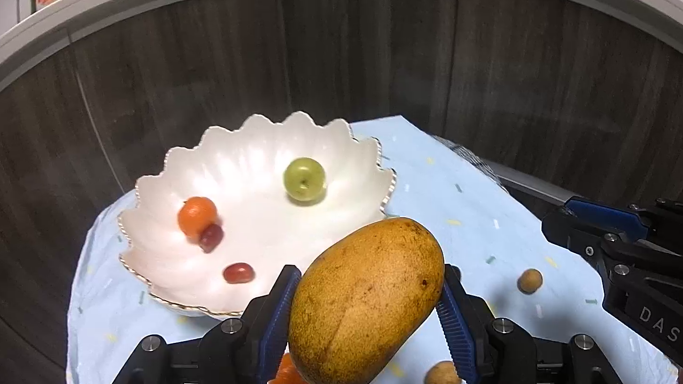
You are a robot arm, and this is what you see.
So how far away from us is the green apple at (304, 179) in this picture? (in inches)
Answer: 11.9 inches.
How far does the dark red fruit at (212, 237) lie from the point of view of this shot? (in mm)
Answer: 266 millimetres.
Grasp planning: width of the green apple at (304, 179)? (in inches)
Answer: 1.8 inches.
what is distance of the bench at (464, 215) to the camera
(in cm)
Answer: 31.3 centimetres.
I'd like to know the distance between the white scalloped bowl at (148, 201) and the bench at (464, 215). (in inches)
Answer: 14.1 inches.
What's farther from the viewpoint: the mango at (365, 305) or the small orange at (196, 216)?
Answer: The small orange.
